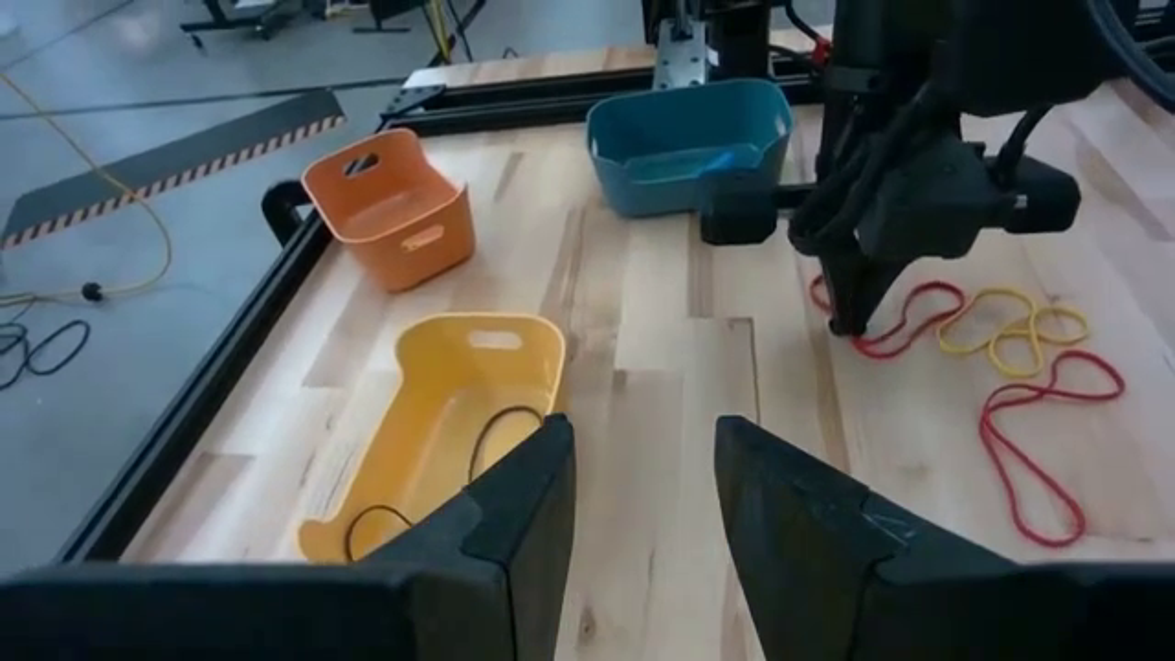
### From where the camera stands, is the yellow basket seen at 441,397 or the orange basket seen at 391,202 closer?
The yellow basket.

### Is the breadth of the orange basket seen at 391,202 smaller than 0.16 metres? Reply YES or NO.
YES.

